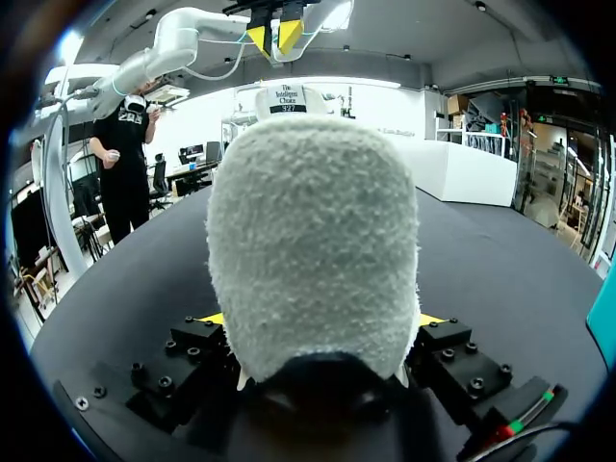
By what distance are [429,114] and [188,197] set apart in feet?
16.685

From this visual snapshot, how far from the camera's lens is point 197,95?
11.169 feet

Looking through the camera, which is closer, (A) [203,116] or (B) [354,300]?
(B) [354,300]

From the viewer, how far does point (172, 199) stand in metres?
3.529

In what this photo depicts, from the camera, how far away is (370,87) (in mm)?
3579

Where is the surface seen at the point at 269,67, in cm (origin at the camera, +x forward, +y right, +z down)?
(332.5, -122.9, -389.3)

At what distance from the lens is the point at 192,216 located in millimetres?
342

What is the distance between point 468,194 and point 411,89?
4922 millimetres

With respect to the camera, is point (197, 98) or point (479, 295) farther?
point (197, 98)

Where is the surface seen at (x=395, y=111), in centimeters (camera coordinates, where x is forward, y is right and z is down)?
(372.0, 164.2, -284.1)

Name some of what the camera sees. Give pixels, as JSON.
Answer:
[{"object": "tongue", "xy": [286, 101]}]

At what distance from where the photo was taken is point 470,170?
37.5 centimetres

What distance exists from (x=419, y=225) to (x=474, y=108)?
154.53 inches

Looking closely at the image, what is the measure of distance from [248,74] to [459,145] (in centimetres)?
509.6

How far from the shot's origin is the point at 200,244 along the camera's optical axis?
0.236 m

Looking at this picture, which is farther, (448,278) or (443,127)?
(443,127)

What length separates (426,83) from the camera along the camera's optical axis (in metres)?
3.374

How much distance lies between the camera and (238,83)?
343.3 centimetres
